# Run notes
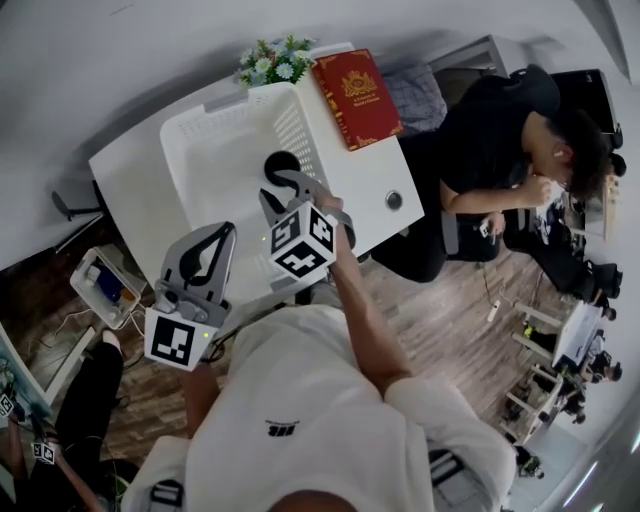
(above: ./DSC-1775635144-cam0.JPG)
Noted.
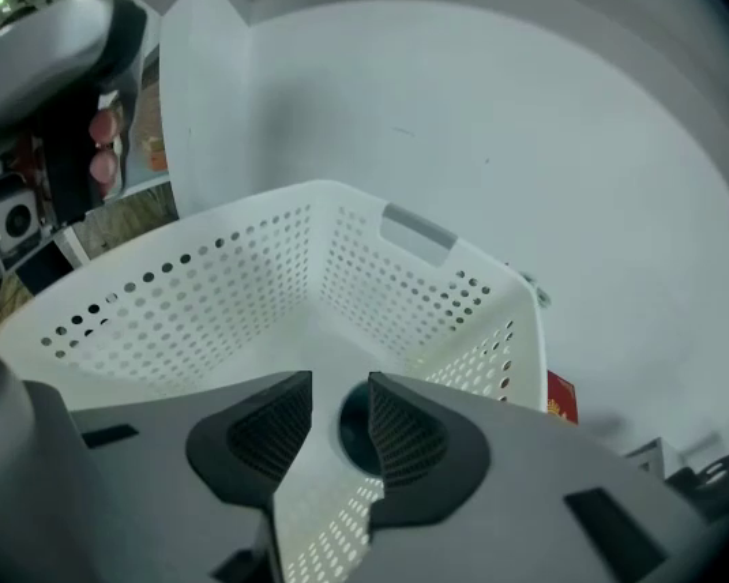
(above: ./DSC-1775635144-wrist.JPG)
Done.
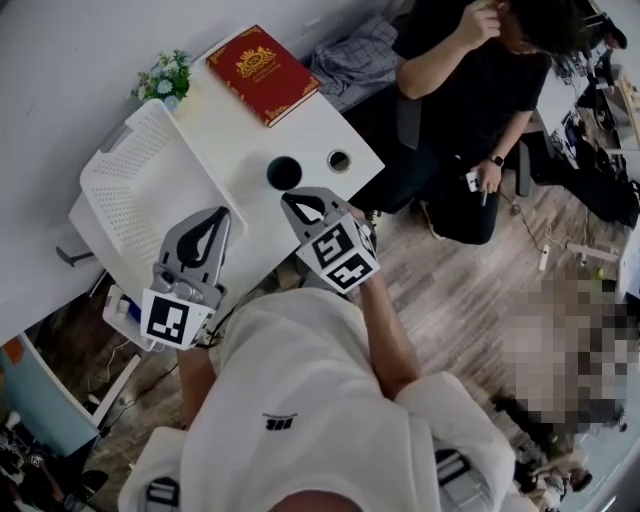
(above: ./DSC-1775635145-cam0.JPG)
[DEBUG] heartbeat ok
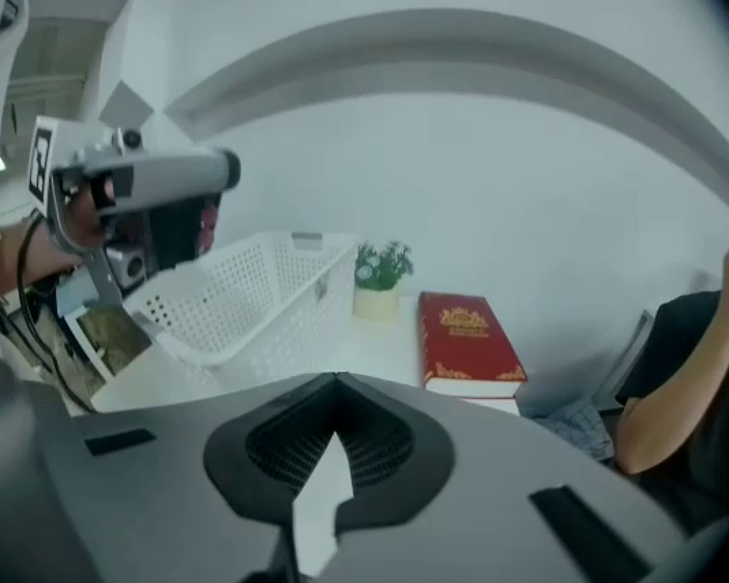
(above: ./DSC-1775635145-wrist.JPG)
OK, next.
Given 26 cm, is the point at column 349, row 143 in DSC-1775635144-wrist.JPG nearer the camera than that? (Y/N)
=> N
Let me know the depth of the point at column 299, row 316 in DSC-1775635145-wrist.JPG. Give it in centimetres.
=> 23.5 cm, roughly.
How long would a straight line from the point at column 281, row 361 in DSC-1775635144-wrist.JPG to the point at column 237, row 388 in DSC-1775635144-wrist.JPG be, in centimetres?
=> Around 21.7 cm.
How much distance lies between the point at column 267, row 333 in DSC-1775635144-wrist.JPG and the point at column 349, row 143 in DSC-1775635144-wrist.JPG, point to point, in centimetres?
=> Approximately 47.0 cm.
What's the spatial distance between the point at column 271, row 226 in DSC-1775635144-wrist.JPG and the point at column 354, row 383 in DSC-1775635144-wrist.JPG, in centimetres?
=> 23.5 cm or so.
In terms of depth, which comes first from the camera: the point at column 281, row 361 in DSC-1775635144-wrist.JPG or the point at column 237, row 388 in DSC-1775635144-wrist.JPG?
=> The point at column 237, row 388 in DSC-1775635144-wrist.JPG is closer.
